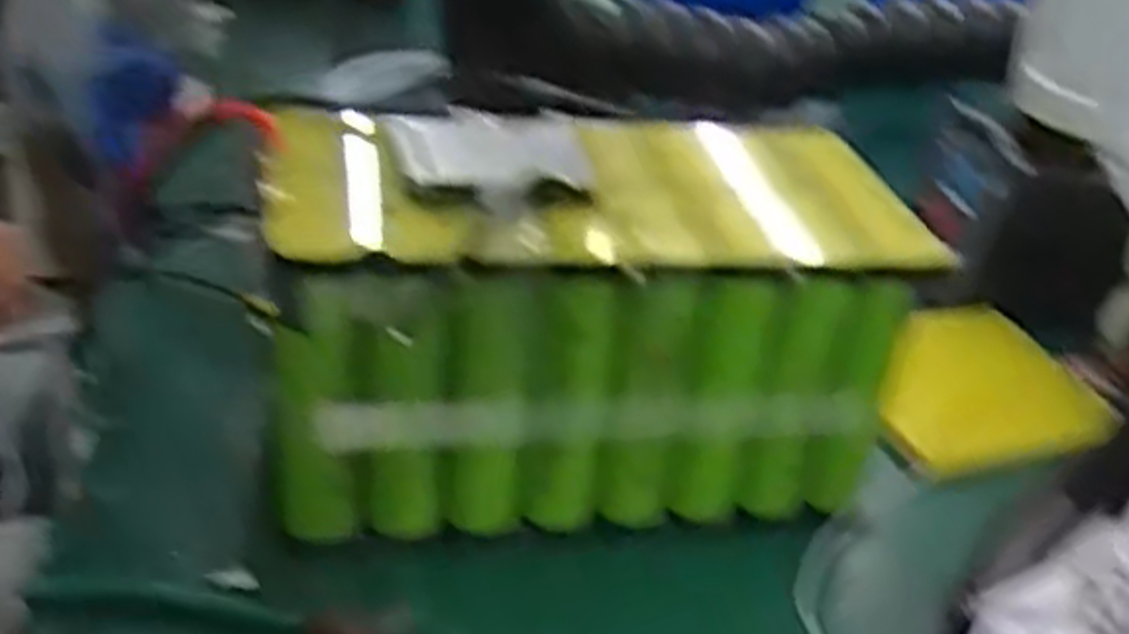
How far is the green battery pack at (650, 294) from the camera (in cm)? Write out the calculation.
Opposite edges: (274, 259), (957, 259)
Real size ≈ 31.9 cm
Size in pixels = 957 - 274 = 683 px
Focal length ≈ 1250 px
Depth = focal length · real size / size in pixels = 1250 · 31.9 / 683 = 58.4 cm
